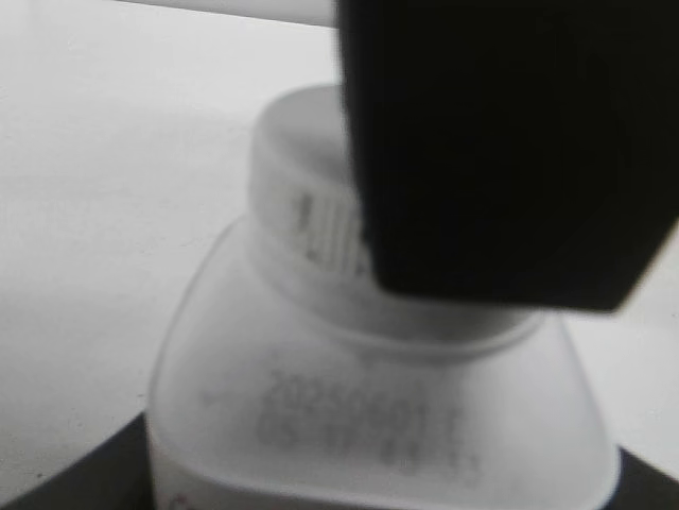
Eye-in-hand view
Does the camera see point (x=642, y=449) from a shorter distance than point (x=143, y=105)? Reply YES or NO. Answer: YES.
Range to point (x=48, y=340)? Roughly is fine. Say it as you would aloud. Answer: Nineteen centimetres.
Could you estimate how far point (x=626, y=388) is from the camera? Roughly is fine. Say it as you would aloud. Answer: Twenty-one centimetres.
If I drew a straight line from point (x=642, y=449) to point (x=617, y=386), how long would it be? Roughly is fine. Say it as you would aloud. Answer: Three centimetres.
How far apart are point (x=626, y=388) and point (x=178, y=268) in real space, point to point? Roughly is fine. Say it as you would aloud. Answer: Nineteen centimetres.
